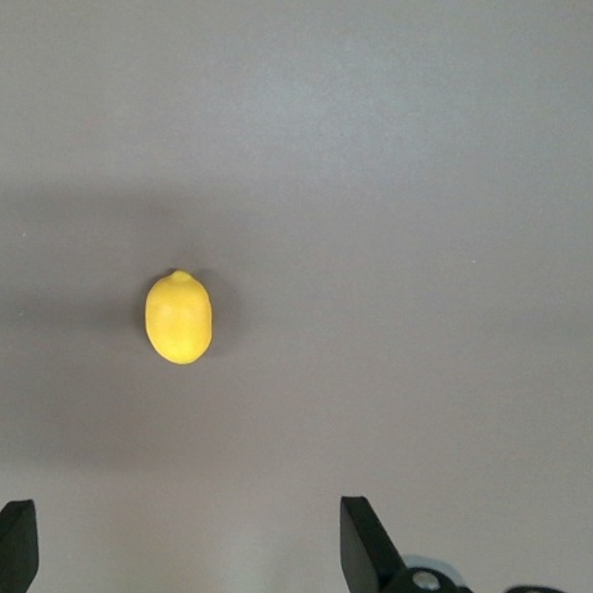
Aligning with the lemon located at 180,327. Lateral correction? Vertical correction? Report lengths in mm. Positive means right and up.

[-25, +17]

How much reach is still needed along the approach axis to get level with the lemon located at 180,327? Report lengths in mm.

310

